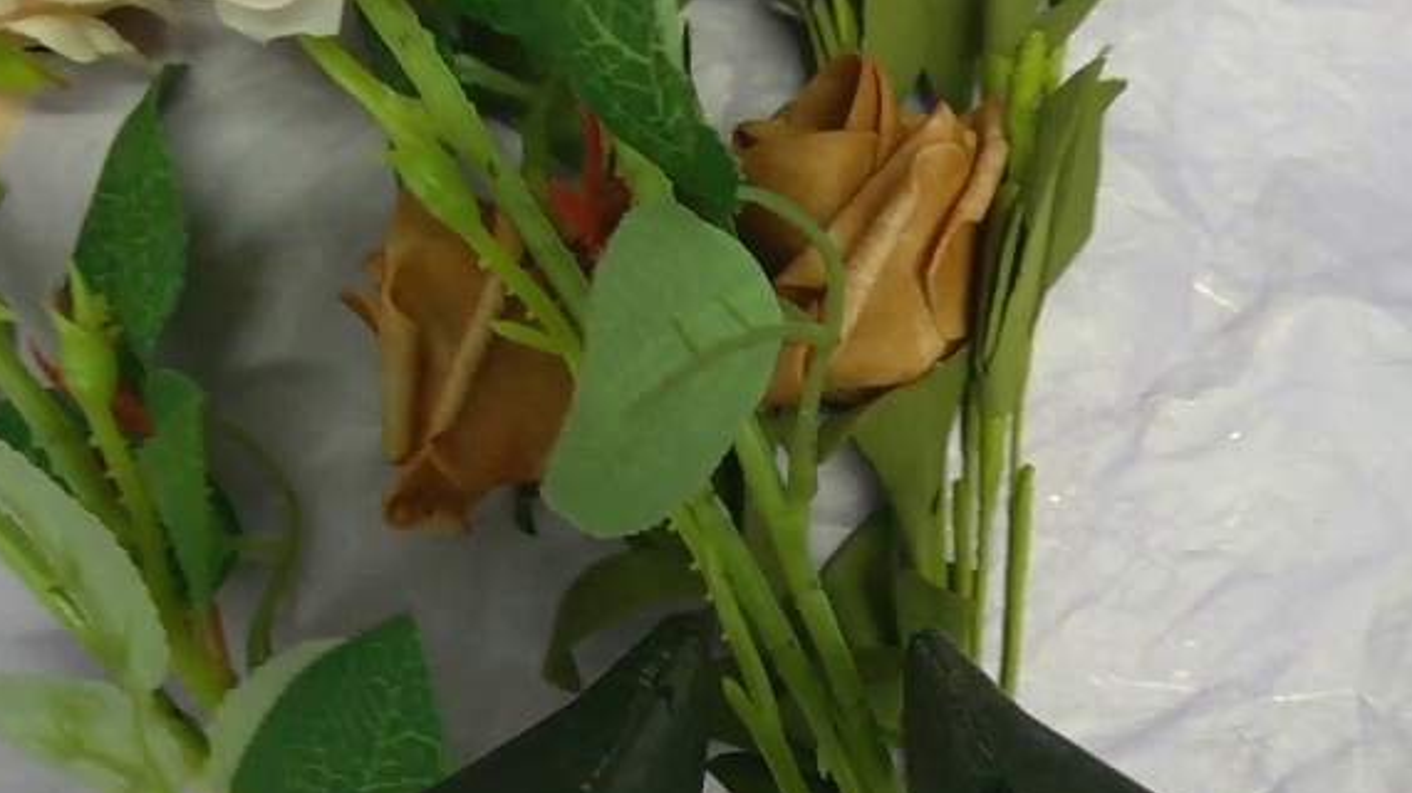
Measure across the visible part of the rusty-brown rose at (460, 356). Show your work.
True span ≈ 3.2 cm
Edges: (435, 216), (485, 491)
Span in the image = √((485 - 435)² + (491 - 216)²) = 280 px
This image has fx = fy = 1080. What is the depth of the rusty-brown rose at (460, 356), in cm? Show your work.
Depth = focal length × true span / span in the image = 1080 × 3.2 / 280 = 12.3 cm
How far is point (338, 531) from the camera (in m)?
0.159
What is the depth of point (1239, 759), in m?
0.190
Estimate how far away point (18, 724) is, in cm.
12.9
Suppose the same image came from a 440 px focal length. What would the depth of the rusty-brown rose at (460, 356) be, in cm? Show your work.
Depth = focal length × true span / span in the image = 440 × 3.2 / 280 = 5.0 cm
